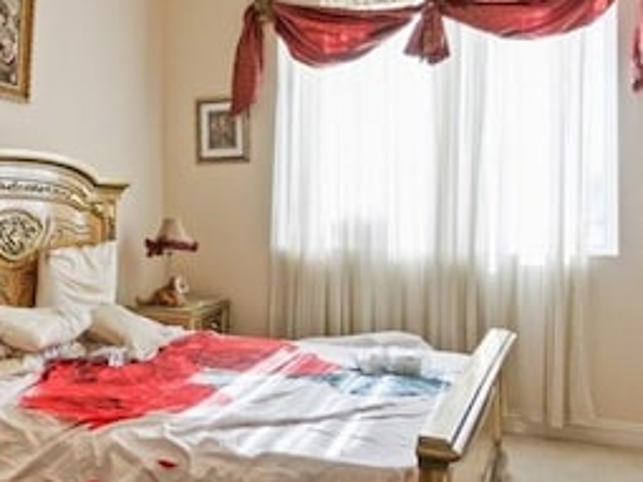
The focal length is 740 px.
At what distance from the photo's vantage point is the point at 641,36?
4.17 meters

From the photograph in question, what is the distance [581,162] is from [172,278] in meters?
2.46

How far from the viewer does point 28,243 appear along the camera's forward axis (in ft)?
11.1

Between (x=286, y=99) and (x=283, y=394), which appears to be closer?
(x=283, y=394)

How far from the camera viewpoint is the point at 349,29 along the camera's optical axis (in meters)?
4.49

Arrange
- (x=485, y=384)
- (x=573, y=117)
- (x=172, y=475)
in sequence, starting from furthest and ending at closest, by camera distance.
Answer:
(x=573, y=117) > (x=485, y=384) > (x=172, y=475)

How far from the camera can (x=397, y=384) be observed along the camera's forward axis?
9.54ft

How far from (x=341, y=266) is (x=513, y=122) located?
4.06 ft

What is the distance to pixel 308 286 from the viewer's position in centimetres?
472

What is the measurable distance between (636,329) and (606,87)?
1271mm

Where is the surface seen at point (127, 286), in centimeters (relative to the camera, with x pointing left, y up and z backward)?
(124, -29, -453)

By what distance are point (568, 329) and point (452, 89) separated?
4.70 feet

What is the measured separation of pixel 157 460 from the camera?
2.09 metres

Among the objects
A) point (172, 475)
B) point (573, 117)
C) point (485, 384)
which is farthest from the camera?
point (573, 117)

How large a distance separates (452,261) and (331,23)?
1553 millimetres

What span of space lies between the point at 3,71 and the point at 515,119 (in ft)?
9.09

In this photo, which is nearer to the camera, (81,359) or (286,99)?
(81,359)

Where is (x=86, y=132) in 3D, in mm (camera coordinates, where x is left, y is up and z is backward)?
(1370, 636, -4098)

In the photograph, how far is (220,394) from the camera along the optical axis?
8.65 ft

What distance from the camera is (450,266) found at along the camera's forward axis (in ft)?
14.7

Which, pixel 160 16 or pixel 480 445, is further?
pixel 160 16

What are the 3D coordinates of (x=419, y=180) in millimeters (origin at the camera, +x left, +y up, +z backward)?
(-516, 357, -4532)

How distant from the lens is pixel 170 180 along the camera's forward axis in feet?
16.4
